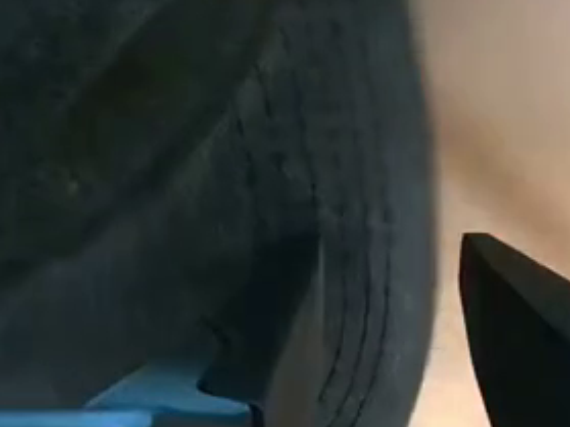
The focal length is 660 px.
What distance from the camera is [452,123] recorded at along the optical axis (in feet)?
0.41

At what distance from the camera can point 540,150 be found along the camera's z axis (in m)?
0.12

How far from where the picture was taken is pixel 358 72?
117 mm

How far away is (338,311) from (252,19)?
56mm

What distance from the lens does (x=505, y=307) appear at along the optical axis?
8.4 cm

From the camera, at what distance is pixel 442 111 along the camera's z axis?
0.408 feet

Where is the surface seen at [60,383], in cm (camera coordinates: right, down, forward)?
(-4.2, 3.2, 13.2)

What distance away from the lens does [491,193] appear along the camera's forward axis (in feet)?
0.42

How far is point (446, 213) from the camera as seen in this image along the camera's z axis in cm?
12.9

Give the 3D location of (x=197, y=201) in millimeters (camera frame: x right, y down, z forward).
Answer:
(-15, -2, 120)

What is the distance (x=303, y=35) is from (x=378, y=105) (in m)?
0.02

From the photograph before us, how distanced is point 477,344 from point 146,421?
0.07m

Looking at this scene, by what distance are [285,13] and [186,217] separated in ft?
0.13

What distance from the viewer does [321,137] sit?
118 millimetres

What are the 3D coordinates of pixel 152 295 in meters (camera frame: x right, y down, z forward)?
(-0.024, 0.015, 0.124)

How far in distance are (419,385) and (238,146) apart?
0.06 meters

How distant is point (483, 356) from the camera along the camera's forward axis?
0.09 metres

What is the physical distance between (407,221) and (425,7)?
1.60 inches
